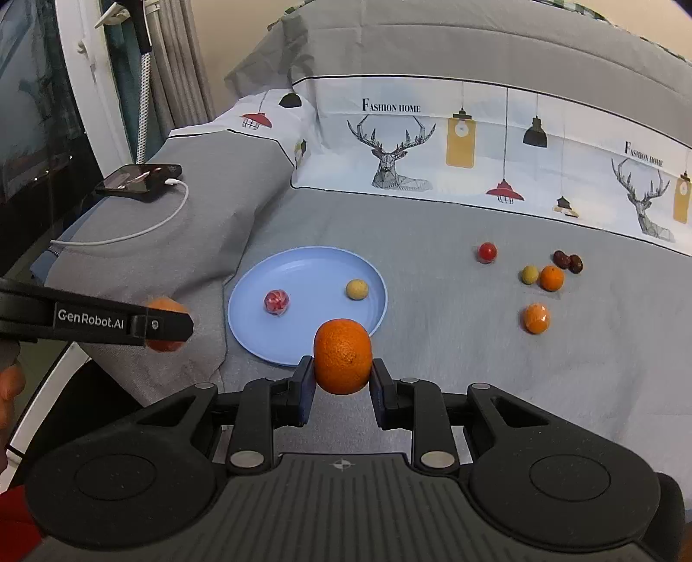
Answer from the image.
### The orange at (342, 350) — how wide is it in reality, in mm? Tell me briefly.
For the orange at (342, 350), the width is 24mm.

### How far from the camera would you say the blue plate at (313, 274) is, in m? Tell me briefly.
Looking through the camera, the blue plate at (313, 274) is about 0.454m away.

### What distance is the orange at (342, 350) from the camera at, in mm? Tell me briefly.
Along the camera's viewing axis, the orange at (342, 350) is 128mm out.

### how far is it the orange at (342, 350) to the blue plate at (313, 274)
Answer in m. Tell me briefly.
The Euclidean distance from the orange at (342, 350) to the blue plate at (313, 274) measures 0.332m.

